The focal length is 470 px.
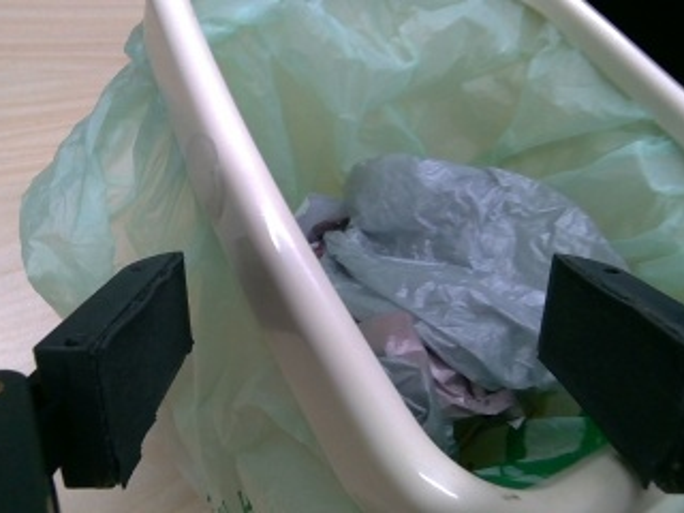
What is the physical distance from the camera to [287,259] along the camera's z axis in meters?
0.076

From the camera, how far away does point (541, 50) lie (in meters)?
0.184

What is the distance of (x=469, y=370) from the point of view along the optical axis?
0.398 ft

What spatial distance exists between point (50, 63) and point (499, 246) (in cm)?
29.3

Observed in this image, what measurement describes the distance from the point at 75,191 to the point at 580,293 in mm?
122

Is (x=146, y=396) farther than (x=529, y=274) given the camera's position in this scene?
No

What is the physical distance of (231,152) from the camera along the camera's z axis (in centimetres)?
8.5

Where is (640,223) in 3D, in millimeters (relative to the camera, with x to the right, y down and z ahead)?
(103, -11, 163)

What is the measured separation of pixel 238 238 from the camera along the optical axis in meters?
0.079

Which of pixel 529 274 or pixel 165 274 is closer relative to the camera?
pixel 165 274

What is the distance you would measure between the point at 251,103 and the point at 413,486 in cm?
11.5

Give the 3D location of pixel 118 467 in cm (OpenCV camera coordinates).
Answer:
(-3.2, 3.0, 6.5)

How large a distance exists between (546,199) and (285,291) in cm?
11.4

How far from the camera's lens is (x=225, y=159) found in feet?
0.279

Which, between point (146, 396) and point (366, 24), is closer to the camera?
point (146, 396)

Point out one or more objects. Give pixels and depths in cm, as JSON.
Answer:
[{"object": "green liner", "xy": [86, 214], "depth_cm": 12.0}]

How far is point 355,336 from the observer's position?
0.073 metres

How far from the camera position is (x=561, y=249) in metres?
0.145
